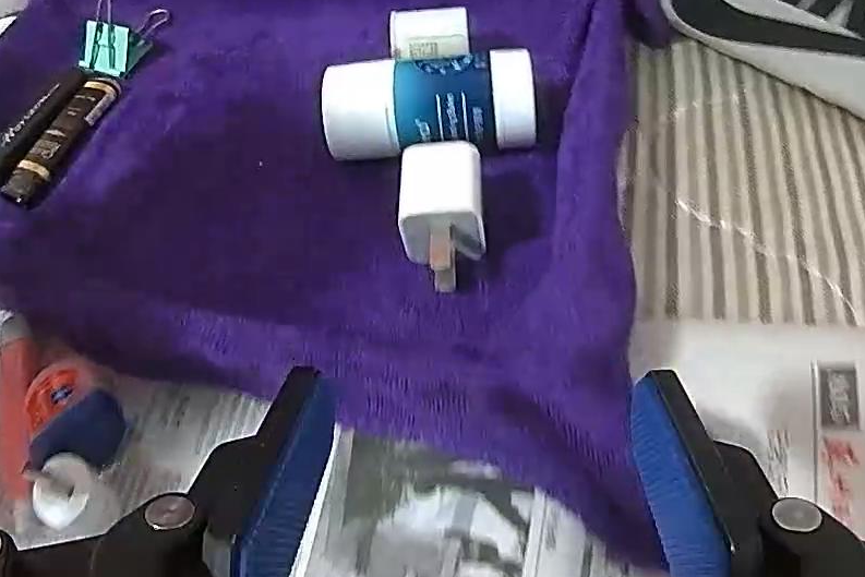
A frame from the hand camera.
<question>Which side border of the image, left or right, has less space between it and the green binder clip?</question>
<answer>left</answer>
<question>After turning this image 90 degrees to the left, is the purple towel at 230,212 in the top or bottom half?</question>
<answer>bottom</answer>
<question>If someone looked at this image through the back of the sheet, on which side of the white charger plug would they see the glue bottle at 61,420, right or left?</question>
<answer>right</answer>
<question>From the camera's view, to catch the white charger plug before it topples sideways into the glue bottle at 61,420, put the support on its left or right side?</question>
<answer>left</answer>
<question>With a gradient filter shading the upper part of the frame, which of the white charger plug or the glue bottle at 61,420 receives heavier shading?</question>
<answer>the white charger plug</answer>
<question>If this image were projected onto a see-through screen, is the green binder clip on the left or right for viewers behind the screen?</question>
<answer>right</answer>
